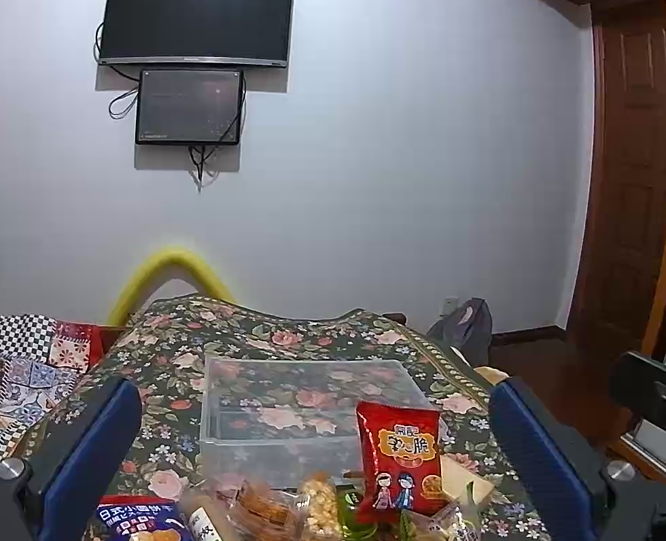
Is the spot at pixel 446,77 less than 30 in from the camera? no
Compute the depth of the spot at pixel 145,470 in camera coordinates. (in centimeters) 37.8 cm
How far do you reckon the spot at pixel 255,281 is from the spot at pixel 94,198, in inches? 29.4 in
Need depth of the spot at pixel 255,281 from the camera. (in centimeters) 170.7 cm
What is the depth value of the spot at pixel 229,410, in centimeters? 51.3 cm
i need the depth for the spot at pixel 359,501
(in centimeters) 34.1 cm
